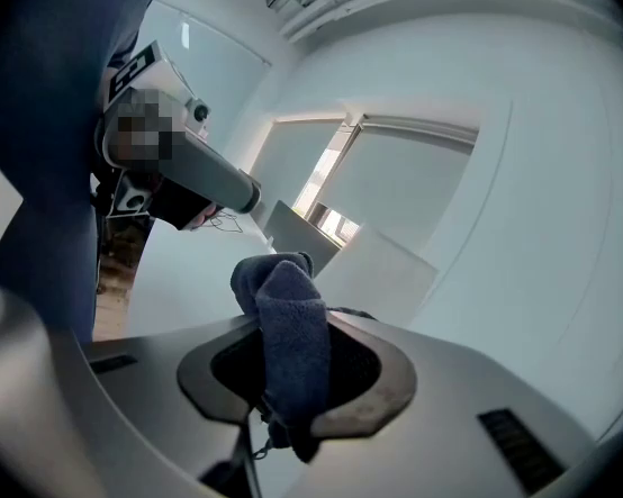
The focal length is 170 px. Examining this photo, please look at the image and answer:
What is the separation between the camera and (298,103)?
3.918 ft

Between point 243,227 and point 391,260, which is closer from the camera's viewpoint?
point 391,260

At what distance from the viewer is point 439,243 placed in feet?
1.540

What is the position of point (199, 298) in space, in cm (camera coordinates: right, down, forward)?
(-30.2, 14.1, 40.8)

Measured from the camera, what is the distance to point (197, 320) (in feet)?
1.148

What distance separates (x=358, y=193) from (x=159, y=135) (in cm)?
94.9

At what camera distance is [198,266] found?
50.3cm

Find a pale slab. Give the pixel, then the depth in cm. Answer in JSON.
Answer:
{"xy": [379, 271], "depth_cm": 18.0}

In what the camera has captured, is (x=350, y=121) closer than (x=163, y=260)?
No

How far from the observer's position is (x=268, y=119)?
68.03 inches

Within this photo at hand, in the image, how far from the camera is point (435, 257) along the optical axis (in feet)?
1.549

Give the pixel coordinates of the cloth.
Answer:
(287, 340)

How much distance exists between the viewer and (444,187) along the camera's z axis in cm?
60.1

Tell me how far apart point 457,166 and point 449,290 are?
0.541 meters

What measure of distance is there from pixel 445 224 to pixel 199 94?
8.082 feet

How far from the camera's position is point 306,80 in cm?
120.7

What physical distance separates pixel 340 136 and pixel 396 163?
21.95 inches

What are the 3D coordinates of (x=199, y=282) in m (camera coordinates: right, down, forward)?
(-0.334, 0.108, 0.454)

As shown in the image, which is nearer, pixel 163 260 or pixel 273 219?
pixel 163 260
